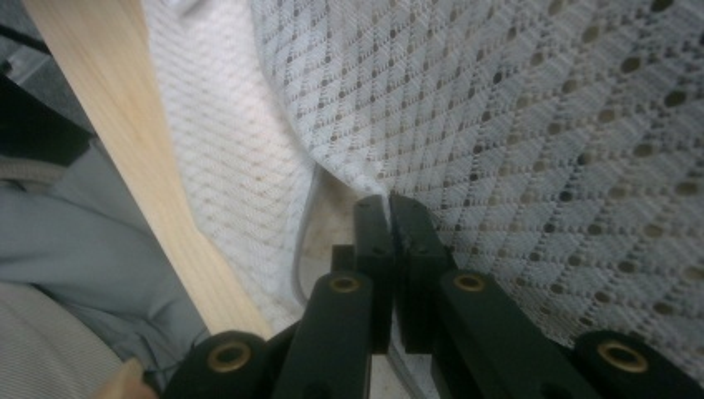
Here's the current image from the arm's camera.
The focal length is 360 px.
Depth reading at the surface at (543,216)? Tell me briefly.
7.1cm or so.
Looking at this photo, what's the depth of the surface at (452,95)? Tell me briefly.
About 10.0cm.
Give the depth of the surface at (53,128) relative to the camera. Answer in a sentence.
It's 35.4cm away.
